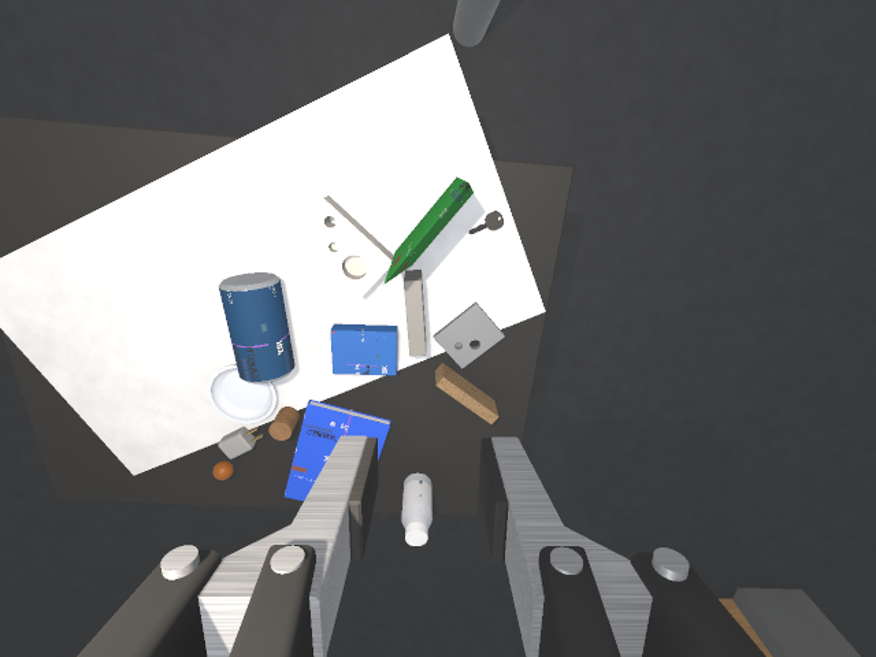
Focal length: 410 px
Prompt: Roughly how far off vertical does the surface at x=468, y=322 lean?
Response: about 89°

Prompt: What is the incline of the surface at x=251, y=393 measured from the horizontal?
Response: about 0°

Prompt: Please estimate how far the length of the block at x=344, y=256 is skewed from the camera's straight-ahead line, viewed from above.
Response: about 42°

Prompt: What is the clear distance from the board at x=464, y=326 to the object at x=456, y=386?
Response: about 1.3 cm

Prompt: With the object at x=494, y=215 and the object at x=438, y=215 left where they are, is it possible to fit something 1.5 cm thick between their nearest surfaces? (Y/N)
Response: Y

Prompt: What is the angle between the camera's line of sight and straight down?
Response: about 22°

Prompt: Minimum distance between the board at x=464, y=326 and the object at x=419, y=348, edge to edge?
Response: about 0.9 cm

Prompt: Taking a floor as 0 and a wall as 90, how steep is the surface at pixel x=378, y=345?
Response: about 0°

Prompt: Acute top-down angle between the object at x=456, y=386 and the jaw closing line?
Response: about 38°

